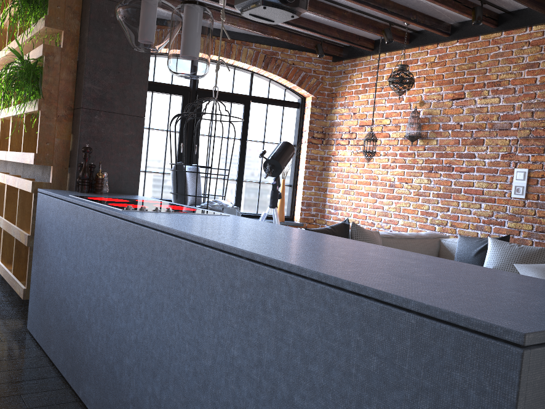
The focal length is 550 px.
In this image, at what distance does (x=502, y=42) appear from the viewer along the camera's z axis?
5.01 metres

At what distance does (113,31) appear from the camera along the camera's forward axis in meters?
3.32

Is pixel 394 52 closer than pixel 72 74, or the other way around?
pixel 72 74

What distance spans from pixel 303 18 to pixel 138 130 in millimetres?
2865

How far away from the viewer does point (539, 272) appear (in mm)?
3979

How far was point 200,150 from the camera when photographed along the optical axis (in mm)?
43899

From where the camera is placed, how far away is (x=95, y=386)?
2166 mm

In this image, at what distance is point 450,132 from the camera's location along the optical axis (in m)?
5.42

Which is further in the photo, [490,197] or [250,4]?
[490,197]

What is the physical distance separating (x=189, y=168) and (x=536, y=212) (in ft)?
10.2

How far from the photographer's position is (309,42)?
20.8 feet

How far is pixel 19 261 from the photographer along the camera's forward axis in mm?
3688

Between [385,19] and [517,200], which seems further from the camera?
[385,19]

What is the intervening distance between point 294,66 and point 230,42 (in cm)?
84

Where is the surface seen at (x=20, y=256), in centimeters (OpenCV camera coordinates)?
(-172, 35, 369)

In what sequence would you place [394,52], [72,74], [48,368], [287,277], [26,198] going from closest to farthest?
[287,277] < [48,368] < [72,74] < [26,198] < [394,52]

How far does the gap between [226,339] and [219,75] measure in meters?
43.9

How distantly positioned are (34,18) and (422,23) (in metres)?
3.44

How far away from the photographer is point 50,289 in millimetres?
2800

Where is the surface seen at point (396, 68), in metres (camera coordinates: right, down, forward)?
(1.36, -1.50, 6.02)

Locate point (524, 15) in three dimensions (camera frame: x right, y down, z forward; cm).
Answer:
(220, -166, 480)

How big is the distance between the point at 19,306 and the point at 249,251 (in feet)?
9.64

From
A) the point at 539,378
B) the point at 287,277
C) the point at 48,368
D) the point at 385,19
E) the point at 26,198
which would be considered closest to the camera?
the point at 539,378
